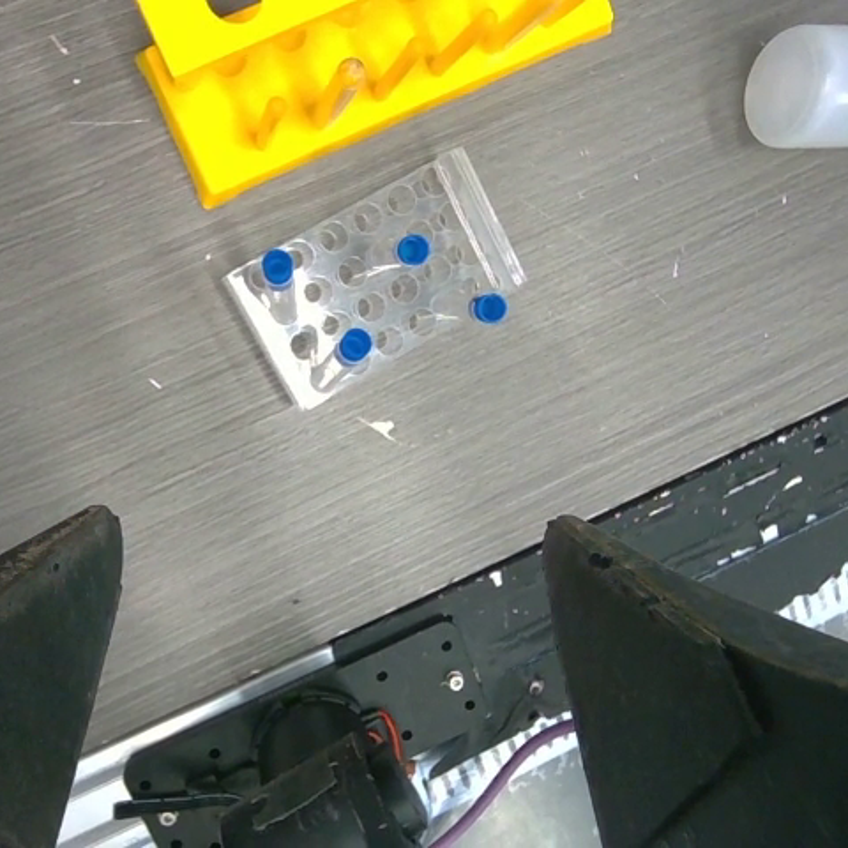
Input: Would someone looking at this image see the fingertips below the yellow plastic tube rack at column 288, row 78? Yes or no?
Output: yes
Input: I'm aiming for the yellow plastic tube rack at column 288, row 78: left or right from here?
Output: left
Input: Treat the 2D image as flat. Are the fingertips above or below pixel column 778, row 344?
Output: below
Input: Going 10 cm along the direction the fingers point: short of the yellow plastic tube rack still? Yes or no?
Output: yes
